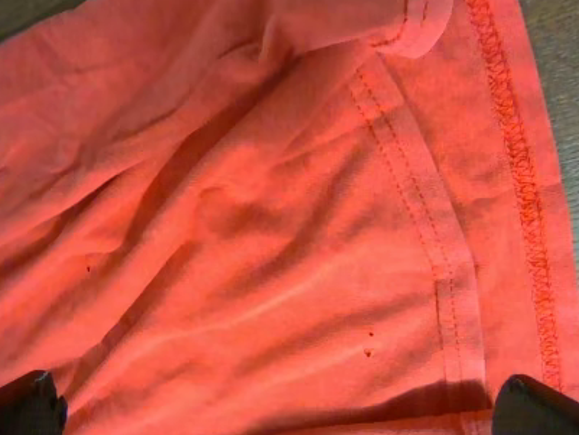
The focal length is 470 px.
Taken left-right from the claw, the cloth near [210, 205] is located 2.8 cm left.
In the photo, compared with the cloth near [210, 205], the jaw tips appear lower.
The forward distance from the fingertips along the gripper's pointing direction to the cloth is 10.7 cm.
